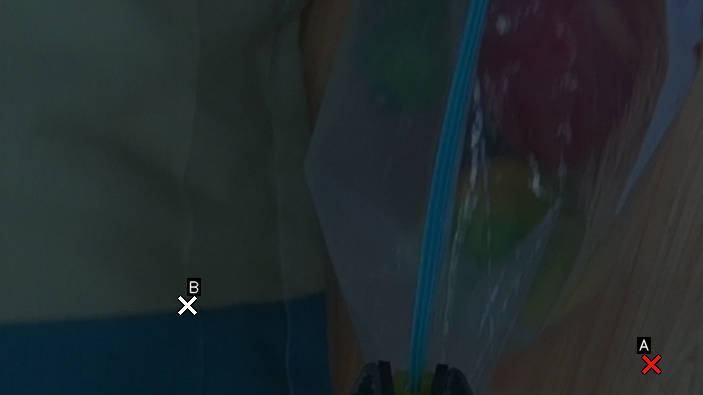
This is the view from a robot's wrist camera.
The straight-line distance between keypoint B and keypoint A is eight inches.
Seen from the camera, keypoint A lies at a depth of fourteen inches.
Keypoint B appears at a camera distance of twelve inches.
